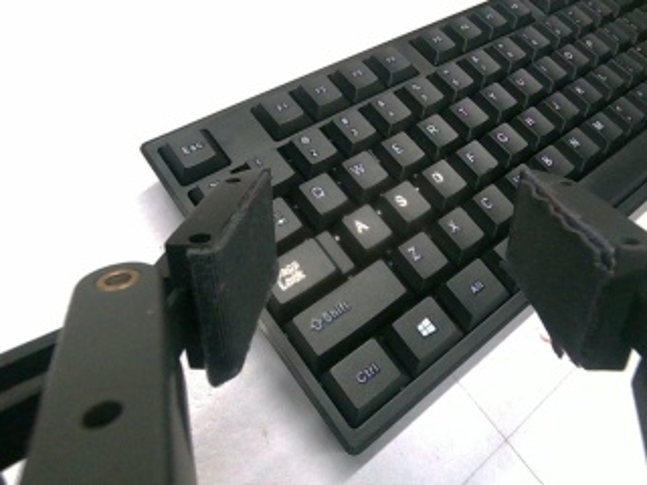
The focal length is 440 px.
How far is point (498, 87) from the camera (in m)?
0.195
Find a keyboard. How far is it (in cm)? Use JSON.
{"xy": [589, 89], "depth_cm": 20.4}
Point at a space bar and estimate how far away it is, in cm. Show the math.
Position in the image: (641, 156)
Opposite edges: (617, 153), (641, 183)
Size in pixels = √((641 - 617)² + (183 - 153)²) = 38 px
Physical size ≈ 1.6 cm
Distance from the camera = focal length × physical size / size in pixels = 440 × 1.6 / 38 = 18.5 cm
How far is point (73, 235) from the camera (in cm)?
15.3
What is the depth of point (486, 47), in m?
0.211
